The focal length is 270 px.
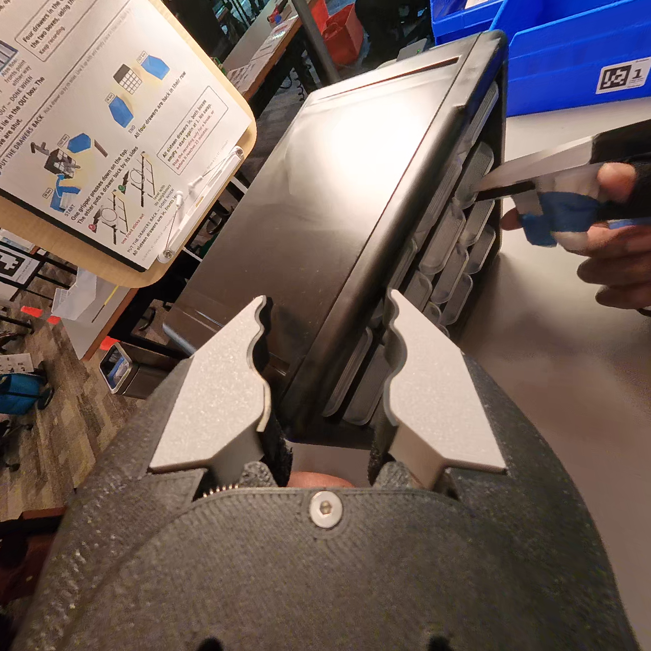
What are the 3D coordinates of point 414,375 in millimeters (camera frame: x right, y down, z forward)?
(27, 15, 84)

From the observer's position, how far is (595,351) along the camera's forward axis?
0.808 feet

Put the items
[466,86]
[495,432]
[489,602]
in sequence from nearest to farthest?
[489,602] → [495,432] → [466,86]

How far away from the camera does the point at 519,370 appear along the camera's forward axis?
26.9 centimetres

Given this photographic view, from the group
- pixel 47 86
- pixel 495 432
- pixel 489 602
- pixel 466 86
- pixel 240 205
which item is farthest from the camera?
pixel 47 86

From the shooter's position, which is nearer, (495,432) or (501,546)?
(501,546)

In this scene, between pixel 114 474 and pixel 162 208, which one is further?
pixel 162 208

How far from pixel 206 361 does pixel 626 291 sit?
0.278 metres

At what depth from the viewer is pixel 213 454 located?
0.063 metres

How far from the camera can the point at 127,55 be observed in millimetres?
332

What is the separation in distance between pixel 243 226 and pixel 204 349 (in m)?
0.146

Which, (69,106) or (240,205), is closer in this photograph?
(240,205)

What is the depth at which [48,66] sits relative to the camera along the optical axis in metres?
0.303

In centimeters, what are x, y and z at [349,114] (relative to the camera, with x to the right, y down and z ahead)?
(1.7, -15.3, 19.9)

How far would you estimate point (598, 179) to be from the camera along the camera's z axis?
0.545 feet

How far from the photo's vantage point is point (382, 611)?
0.129ft

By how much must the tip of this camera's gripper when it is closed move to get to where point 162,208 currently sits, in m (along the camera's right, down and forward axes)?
(-0.235, -0.153, 0.241)

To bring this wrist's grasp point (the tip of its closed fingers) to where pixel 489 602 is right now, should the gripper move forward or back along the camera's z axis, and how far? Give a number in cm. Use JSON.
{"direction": "back", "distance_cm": 11.2}

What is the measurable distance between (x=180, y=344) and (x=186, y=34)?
439mm

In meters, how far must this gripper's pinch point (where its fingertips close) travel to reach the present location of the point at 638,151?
0.196

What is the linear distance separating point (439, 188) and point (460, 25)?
27.16 inches

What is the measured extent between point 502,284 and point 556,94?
0.879 feet

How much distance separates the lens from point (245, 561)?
4.4 cm

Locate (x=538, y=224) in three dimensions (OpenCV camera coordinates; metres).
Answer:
(0.170, -0.081, 0.219)

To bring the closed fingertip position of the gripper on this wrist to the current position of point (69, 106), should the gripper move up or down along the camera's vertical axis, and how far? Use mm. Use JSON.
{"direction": "up", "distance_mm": 237}

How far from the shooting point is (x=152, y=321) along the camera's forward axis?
2.549 meters

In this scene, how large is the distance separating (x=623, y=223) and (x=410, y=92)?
16.9 centimetres
